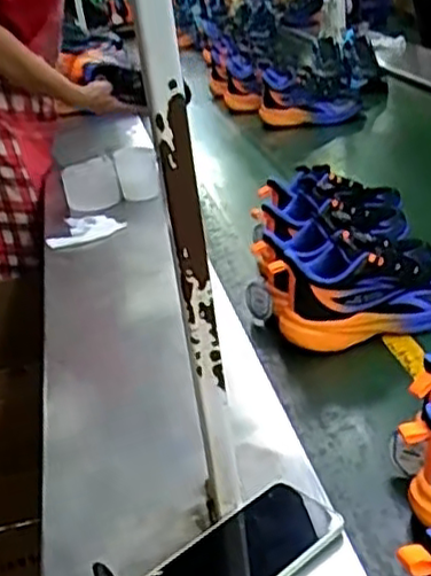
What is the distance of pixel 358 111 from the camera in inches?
72.97

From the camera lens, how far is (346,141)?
1.78 meters

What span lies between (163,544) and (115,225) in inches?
29.75

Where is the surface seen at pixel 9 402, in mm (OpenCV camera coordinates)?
(-321, 181, 1200)

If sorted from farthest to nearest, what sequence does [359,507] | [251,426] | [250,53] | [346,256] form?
1. [250,53]
2. [346,256]
3. [251,426]
4. [359,507]

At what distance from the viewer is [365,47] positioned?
218.7 centimetres

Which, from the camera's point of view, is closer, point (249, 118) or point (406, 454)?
point (406, 454)

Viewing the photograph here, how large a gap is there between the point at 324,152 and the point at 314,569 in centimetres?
128.7

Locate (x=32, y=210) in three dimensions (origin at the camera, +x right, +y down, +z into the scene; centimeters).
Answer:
(-35.9, -14.7, 156.6)

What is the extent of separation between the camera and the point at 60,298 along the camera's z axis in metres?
1.14

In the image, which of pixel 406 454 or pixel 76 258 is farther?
pixel 76 258

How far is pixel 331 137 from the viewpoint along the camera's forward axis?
1769 millimetres

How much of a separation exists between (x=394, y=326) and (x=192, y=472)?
0.33 meters

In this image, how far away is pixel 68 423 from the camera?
0.77m

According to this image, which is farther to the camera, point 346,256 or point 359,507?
point 346,256

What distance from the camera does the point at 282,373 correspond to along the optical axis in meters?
0.88

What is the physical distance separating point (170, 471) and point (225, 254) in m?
0.54

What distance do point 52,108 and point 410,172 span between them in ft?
2.66

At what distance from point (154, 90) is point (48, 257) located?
0.78m

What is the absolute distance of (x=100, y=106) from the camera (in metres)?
1.65

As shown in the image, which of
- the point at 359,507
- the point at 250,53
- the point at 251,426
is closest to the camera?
the point at 359,507

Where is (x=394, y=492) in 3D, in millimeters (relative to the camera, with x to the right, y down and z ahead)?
(158, 179, 636)

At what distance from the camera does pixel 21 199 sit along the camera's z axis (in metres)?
1.57
